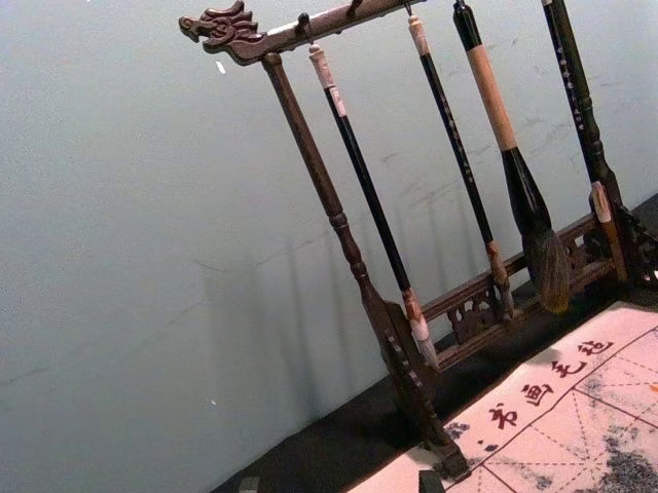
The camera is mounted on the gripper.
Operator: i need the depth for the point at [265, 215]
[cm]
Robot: 36.3cm
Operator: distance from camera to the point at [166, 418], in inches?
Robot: 13.9in
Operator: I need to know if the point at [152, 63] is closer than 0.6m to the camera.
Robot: yes
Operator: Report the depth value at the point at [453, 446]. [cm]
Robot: 23.5cm
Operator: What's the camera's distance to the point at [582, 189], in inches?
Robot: 18.2in
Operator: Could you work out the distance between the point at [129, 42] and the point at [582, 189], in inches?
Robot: 18.9in
